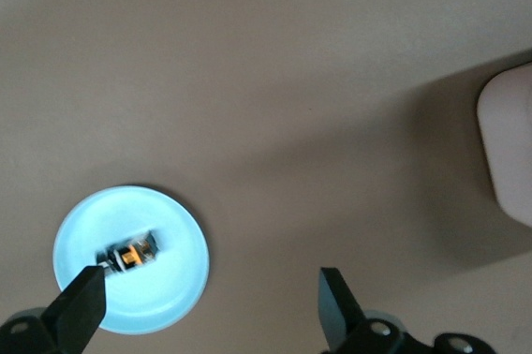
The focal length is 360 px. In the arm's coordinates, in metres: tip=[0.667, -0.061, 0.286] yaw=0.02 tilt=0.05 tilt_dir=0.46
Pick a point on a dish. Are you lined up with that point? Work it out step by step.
Dish: pixel (171, 291)
Where the gripper would land: (217, 185)
Error right in the picture ≈ -0.061 m
Error up in the picture ≈ -0.133 m
Picture right, in the arm's axes = (cos(yaw), sin(yaw)) = (cos(0.02), sin(0.02)) = (1.000, 0.020)
Picture up, in the arm's axes = (-sin(yaw), cos(yaw)) = (-0.020, 1.000)
Move = error right × picture right + error up × picture up = -0.061 × (1.000, 0.020) + (-0.133) × (-0.020, 1.000) = (-0.058, -0.134) m
New position = tip + move = (0.667, -0.061) + (-0.058, -0.134) = (0.609, -0.195) m
Distance to move = √((-0.058)² + (-0.134)²) = 0.146 m
Lined up (within 0.02 m)? 0.146 ≥ 0.02, so no
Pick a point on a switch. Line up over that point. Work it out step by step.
Switch: pixel (130, 253)
Where the gripper would land: (217, 185)
Error right in the picture ≈ -0.101 m
Error up in the picture ≈ -0.072 m
Picture right, in the arm's axes = (cos(yaw), sin(yaw)) = (cos(0.02), sin(0.02)) = (1.000, 0.020)
Picture up, in the arm's axes = (-sin(yaw), cos(yaw)) = (-0.020, 1.000)
Move = error right × picture right + error up × picture up = -0.101 × (1.000, 0.020) + (-0.072) × (-0.020, 1.000) = (-0.100, -0.074) m
New position = tip + move = (0.667, -0.061) + (-0.100, -0.074) = (0.567, -0.135) m
Distance to move = √((-0.100)² + (-0.074)²) = 0.124 m
Already lined up (within 0.02 m)? 0.124 ≥ 0.02, so no
